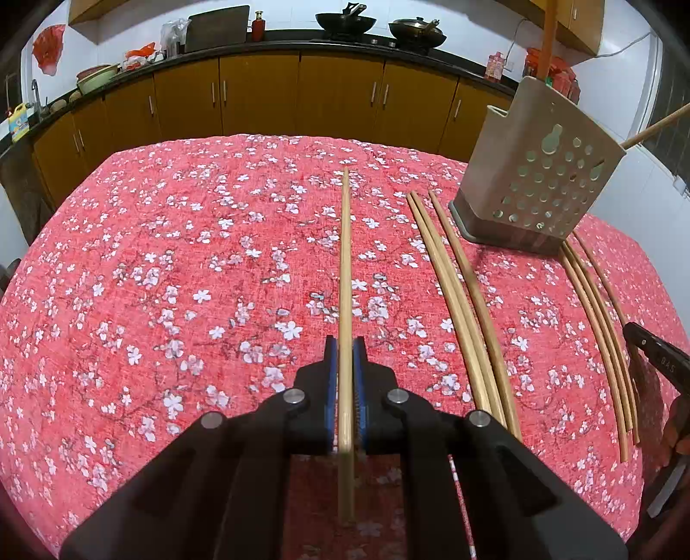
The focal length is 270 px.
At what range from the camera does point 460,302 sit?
0.16 meters

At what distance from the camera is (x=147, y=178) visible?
214 millimetres

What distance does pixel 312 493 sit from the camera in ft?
0.28

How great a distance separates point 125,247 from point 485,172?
284mm

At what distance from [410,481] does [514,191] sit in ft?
0.65

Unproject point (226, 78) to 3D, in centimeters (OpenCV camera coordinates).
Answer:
(-54.6, -93.9, 86.8)

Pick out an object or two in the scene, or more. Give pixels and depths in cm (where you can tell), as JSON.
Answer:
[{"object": "woks", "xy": [345, 21]}, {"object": "table", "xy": [129, 301], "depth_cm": 12.7}, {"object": "chopsticks", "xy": [453, 303], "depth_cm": 15.4}, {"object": "cabinets", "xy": [258, 99], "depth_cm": 98.7}, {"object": "holder", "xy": [539, 172], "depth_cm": 14.5}]

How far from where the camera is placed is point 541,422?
109mm

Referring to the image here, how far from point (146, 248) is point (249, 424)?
0.16 metres

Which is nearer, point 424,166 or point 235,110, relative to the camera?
point 424,166

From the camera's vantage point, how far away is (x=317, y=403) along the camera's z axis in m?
0.07

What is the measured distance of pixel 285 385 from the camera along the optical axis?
11.5 centimetres

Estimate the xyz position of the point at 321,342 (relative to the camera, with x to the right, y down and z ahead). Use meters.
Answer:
(-0.011, 0.031, 0.132)

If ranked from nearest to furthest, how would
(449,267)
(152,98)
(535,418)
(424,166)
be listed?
1. (535,418)
2. (449,267)
3. (424,166)
4. (152,98)

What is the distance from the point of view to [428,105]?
1051 mm

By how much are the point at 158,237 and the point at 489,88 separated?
152.0cm

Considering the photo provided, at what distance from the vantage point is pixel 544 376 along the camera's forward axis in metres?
0.13
